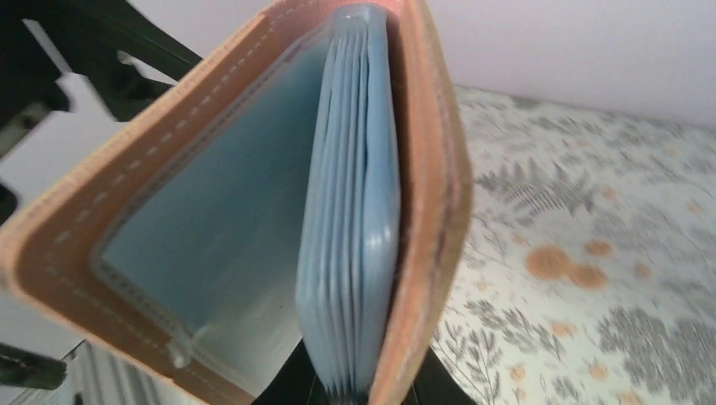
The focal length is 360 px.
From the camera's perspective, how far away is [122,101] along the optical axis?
15.4 cm

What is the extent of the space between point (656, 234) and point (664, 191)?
63 millimetres

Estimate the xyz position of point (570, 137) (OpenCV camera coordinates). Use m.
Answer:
(0.302, -0.099, 0.516)

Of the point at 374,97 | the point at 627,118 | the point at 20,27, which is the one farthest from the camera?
the point at 627,118

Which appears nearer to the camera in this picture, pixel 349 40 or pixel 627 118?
pixel 349 40

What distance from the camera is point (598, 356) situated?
336 millimetres

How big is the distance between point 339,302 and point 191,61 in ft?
0.347

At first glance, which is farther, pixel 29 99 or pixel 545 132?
pixel 545 132

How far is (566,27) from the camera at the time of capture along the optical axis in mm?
482

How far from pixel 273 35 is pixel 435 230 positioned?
0.169 feet

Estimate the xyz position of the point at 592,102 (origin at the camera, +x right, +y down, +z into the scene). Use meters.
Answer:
(0.344, -0.153, 0.530)

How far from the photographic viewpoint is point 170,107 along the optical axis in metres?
0.066

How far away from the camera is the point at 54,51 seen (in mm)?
142

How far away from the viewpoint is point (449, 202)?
0.183ft

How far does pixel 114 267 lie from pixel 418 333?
2.25 inches

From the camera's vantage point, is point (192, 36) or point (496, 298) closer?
point (496, 298)

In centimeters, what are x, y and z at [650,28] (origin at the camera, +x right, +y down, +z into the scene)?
(33.7, -20.6, 41.6)

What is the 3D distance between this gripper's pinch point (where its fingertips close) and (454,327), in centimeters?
34.1

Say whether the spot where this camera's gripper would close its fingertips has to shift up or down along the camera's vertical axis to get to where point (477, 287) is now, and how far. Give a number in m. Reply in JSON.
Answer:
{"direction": "down", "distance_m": 0.061}

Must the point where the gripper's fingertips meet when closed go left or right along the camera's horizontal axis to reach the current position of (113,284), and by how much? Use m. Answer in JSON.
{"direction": "left", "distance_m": 0.049}

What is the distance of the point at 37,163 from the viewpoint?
491 mm

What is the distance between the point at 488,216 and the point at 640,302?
18.5 centimetres

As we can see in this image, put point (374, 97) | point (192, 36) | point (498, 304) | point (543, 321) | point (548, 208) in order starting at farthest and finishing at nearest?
1. point (192, 36)
2. point (548, 208)
3. point (498, 304)
4. point (543, 321)
5. point (374, 97)

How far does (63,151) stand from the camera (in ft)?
1.653

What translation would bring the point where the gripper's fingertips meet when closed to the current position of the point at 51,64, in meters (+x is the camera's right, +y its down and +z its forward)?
(-0.129, -0.092, 0.053)

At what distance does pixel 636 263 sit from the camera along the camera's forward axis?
37.5 centimetres

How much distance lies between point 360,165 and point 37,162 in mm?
618
